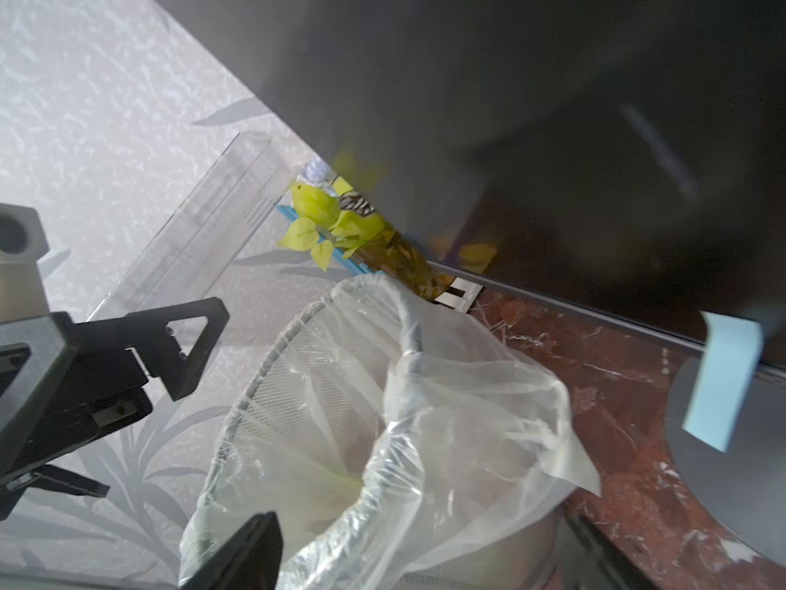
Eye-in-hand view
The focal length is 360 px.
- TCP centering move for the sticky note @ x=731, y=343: 14.5 cm right / 0.5 cm up.
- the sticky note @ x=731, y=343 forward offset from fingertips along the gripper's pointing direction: 8.3 cm.
